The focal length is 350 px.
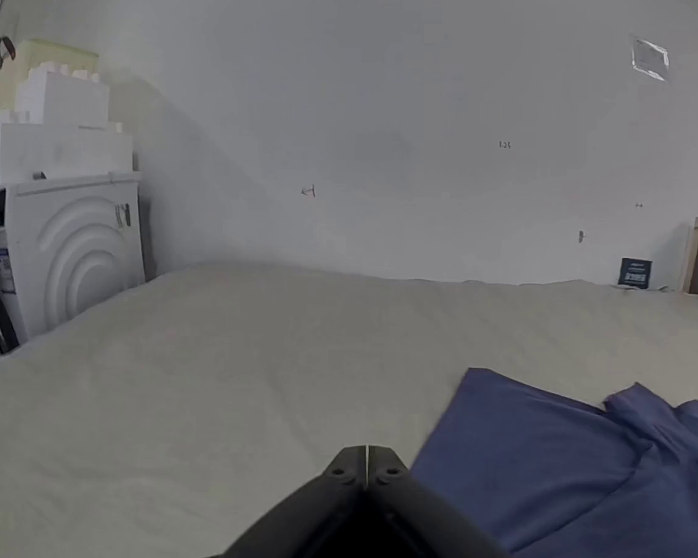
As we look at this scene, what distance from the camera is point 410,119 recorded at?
3.355 ft

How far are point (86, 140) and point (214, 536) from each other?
109.4 cm

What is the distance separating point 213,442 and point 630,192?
1.470m

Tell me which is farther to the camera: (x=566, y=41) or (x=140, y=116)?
(x=140, y=116)

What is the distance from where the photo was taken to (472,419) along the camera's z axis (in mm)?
382

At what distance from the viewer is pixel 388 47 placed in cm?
96.3

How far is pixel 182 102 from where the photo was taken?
1.061 m

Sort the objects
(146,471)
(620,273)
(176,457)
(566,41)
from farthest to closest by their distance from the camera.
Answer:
(620,273) → (566,41) → (176,457) → (146,471)

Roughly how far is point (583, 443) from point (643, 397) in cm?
17.0

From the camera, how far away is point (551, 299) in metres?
0.878

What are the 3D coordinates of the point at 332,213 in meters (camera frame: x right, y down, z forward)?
(-0.054, -0.214, 1.122)

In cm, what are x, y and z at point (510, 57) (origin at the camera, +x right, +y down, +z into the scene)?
(52.6, -75.3, 93.0)

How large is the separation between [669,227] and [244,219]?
1664 mm

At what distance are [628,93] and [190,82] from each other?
5.276 ft

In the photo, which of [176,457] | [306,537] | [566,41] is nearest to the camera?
[306,537]

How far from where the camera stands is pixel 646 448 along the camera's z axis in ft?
0.944

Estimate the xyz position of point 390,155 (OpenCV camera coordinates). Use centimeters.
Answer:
(12.8, -39.4, 105.8)

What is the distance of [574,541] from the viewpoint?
7.88 inches

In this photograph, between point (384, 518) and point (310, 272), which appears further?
point (310, 272)

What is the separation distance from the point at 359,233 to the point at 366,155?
25.5 centimetres

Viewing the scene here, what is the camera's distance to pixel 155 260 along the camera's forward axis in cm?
121.6

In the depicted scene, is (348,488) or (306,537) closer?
(306,537)

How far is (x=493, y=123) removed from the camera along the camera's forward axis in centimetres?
99.9
